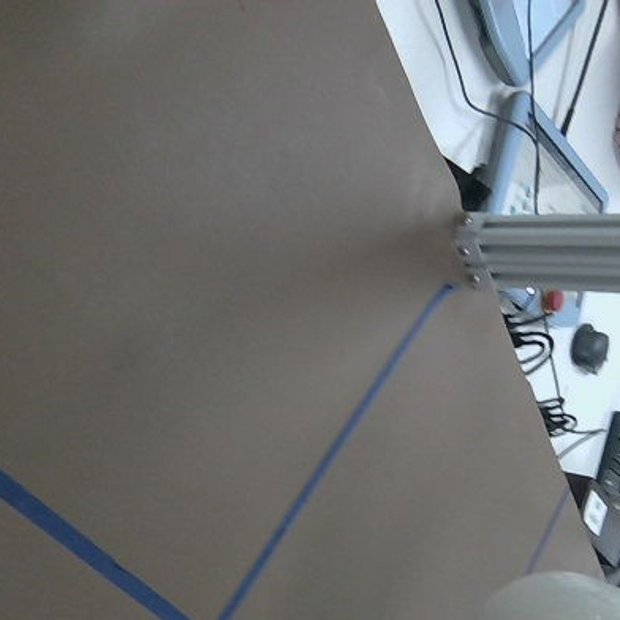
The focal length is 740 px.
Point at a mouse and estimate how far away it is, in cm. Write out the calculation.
Position in the image: (589, 351)
Edge pixels: (579, 368), (597, 331)
Size in the image = sqrt((597 - 579)^2 + (368 - 331)^2) = 41 px
Real size: about 6.4 cm
Depth = focal length * real size / size in the image = 740 * 6.4 / 41 = 115.5 cm
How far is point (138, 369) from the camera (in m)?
0.405
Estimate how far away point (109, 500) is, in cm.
40.1
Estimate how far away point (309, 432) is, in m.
0.524
